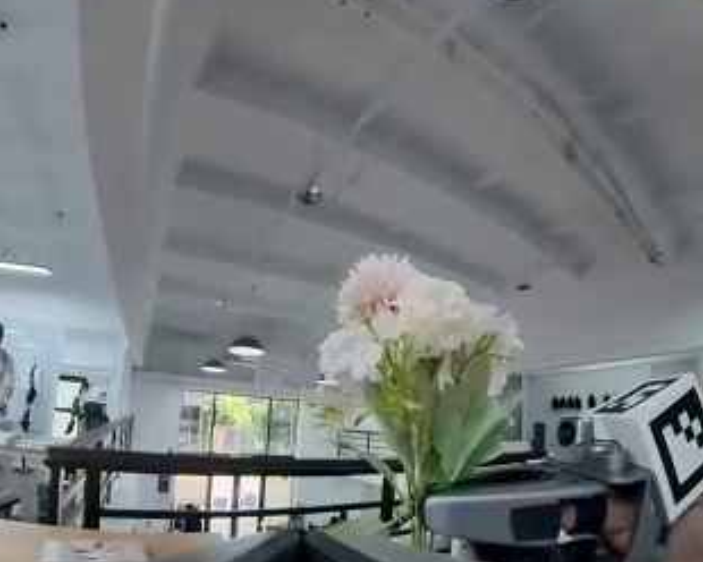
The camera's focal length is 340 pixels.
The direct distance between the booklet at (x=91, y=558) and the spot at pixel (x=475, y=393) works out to 0.94m.
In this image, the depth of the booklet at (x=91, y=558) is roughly 0.49m.
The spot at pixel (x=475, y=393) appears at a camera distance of 0.20m.
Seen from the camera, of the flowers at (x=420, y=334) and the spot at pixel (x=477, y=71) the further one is the spot at pixel (x=477, y=71).
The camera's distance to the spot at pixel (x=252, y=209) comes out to 4.14m.
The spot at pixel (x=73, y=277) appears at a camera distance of 4.54m.
